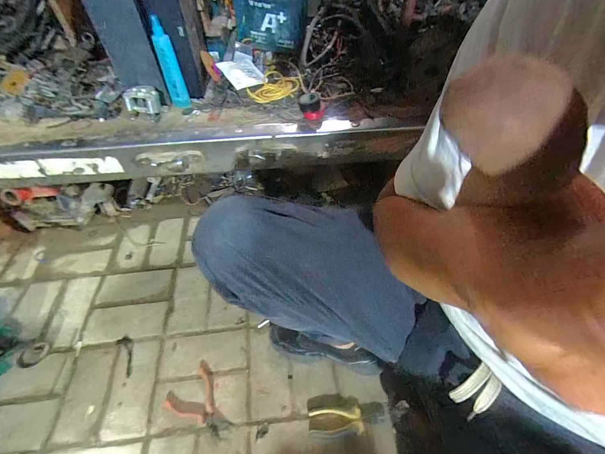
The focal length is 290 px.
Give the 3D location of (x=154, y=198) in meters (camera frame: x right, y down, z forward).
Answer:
(-0.495, -0.096, 0.962)

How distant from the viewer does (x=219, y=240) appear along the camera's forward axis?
336 millimetres

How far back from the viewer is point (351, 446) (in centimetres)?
56.2

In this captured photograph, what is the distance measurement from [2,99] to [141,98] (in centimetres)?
40.2

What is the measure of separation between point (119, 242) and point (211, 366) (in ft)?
1.588

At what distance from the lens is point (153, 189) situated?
988 millimetres

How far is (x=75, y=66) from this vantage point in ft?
2.536

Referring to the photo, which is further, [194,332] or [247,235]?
[194,332]

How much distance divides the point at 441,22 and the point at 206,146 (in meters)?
0.736

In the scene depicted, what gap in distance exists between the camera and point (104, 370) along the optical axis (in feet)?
2.100

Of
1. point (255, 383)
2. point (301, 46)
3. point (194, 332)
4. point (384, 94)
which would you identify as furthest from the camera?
point (301, 46)

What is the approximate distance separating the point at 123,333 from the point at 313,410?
48.4 centimetres

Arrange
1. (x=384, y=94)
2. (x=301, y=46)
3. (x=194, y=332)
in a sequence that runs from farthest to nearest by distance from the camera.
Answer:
1. (x=301, y=46)
2. (x=384, y=94)
3. (x=194, y=332)

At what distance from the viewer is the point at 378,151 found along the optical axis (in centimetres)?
76.4

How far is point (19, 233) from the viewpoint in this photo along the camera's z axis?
0.868m

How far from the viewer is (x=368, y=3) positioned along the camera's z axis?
3.063ft

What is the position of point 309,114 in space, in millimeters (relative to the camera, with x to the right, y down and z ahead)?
(18, -279, 716)

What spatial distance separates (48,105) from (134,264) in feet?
1.533

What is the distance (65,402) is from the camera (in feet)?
1.984

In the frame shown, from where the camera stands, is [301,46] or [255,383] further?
[301,46]

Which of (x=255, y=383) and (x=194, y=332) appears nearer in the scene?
(x=255, y=383)

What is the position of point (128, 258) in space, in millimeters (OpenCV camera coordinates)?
(-500, 90, 826)

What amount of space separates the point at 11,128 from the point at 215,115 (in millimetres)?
494
